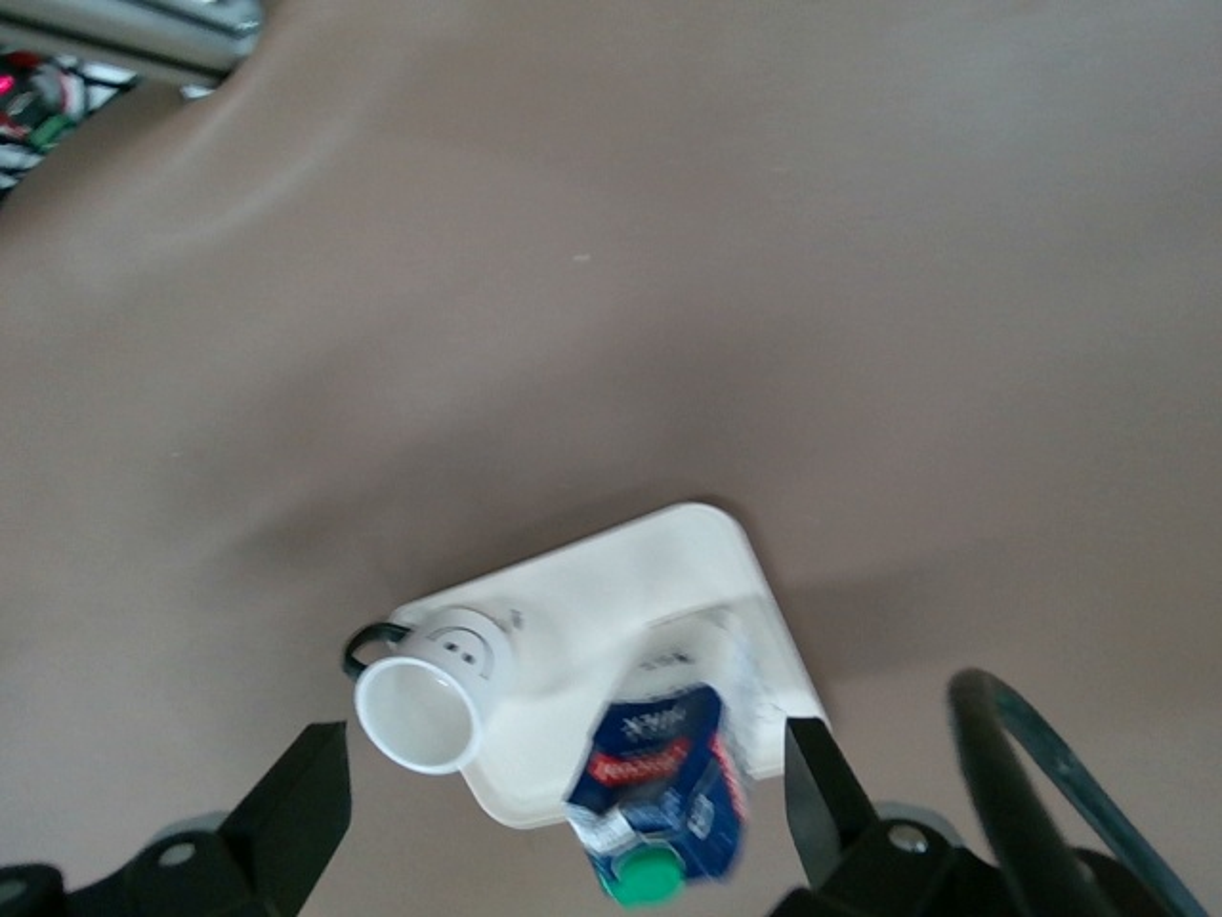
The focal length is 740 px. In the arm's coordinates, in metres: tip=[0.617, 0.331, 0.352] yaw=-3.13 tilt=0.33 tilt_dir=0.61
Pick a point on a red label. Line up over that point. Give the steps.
Red label: at (613, 772)
Spot straight below the gripper: (740, 397)
Offset right in the picture ≈ -0.035 m
Offset up in the picture ≈ -0.147 m
Picture right, in the arm's axes = (cos(yaw), sin(yaw)) = (cos(-3.13), sin(-3.13)) = (-1.000, -0.012)
Picture up, in the arm's axes = (-sin(yaw), cos(yaw)) = (0.012, -1.000)
Move = offset right × picture right + offset up × picture up = -0.035 × (-1.000, -0.012) + (-0.147) × (0.012, -1.000) = (0.033, 0.147) m
Target = tip + move = (0.617, 0.331) + (0.033, 0.147) = (0.650, 0.478) m
Distance to move = √(0.033² + 0.147²) = 0.151 m
Already lined up (within 0.02 m)? 0.151 ≥ 0.02, so no
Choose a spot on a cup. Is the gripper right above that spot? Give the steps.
Cup: at (426, 698)
Spot straight below the gripper: (740, 397)
Offset right in the picture ≈ -0.216 m
Offset up in the picture ≈ -0.223 m
Picture right, in the arm's axes = (cos(yaw), sin(yaw)) = (cos(-3.13), sin(-3.13)) = (-1.000, -0.012)
Picture up, in the arm's axes = (-sin(yaw), cos(yaw)) = (0.012, -1.000)
Move = offset right × picture right + offset up × picture up = -0.216 × (-1.000, -0.012) + (-0.223) × (0.012, -1.000) = (0.213, 0.226) m
Target = tip + move = (0.617, 0.331) + (0.213, 0.226) = (0.830, 0.557) m
Distance to move = √(0.213² + 0.226²) = 0.311 m
Lined up (within 0.02 m)? 0.311 ≥ 0.02, so no
